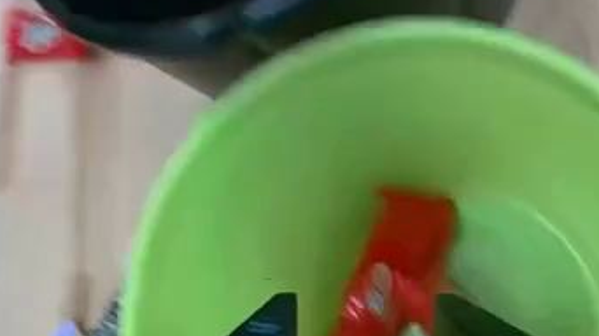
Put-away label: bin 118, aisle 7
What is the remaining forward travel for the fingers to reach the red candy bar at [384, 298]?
0.108 metres

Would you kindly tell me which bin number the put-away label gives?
The label gives bin 118.

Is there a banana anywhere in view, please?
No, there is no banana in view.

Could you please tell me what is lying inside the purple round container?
The round container is green, not purple; a red item is inside.

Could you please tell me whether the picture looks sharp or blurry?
It looks quite blurry.

